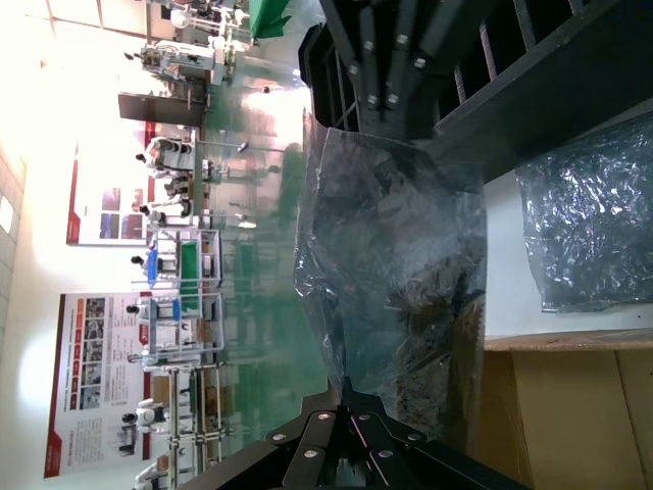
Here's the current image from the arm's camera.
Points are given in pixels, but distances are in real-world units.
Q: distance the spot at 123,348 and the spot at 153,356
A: 0.79 metres
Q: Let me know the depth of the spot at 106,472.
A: 6.05 metres
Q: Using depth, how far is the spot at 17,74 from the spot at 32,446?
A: 5.53 metres
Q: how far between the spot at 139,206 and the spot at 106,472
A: 4.25 metres
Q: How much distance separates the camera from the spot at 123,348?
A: 6.42 metres
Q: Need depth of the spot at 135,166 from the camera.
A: 7.12 metres
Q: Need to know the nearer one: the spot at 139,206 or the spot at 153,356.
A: The spot at 153,356
